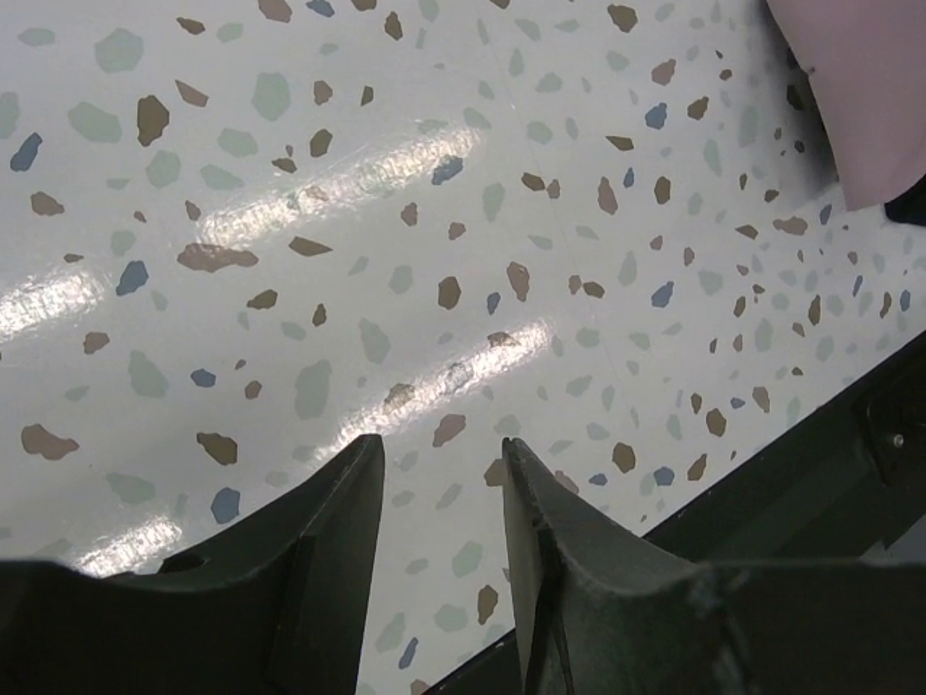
If the hand keeps moving straight where it points, how far until the fingertips are level with the pink cloth at [860, 49]?
a: 4.8 cm b: 14.9 cm c: 26.2 cm d: 8.5 cm
c
which way to nudge the arm for the pink cloth at [860, 49], left or right
a: right b: left
a
